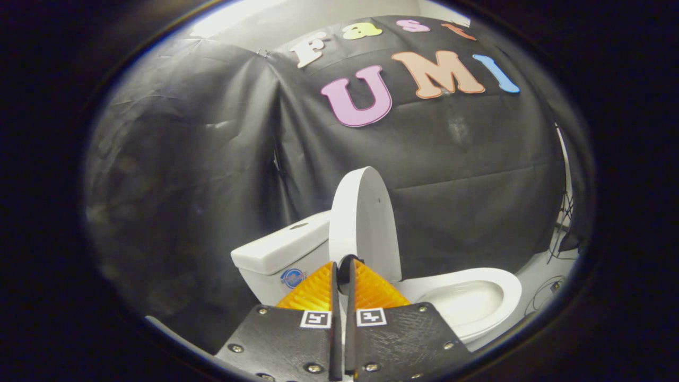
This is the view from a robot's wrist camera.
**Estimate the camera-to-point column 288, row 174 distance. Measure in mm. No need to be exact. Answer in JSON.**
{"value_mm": 745}

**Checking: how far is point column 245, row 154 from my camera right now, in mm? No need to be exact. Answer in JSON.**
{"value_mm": 580}

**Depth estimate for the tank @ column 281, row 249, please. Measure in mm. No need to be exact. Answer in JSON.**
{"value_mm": 253}

